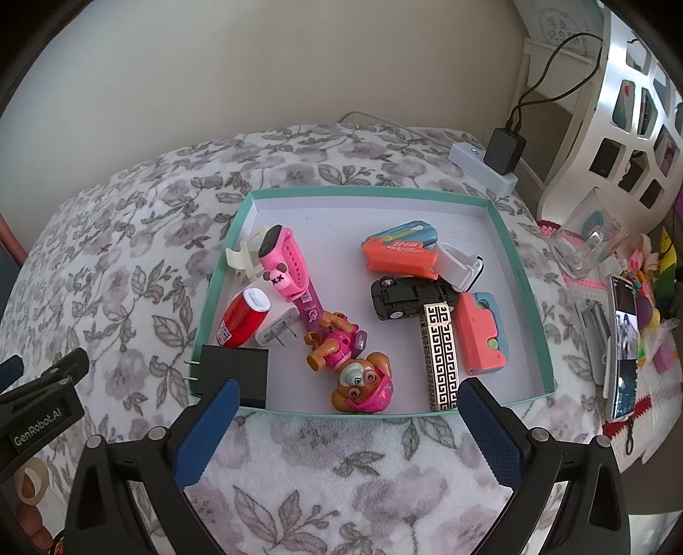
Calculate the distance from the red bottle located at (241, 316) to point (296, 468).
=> 12.0 cm
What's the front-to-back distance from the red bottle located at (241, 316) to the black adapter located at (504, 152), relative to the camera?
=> 10.9 cm
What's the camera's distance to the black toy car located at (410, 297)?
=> 20.4 cm
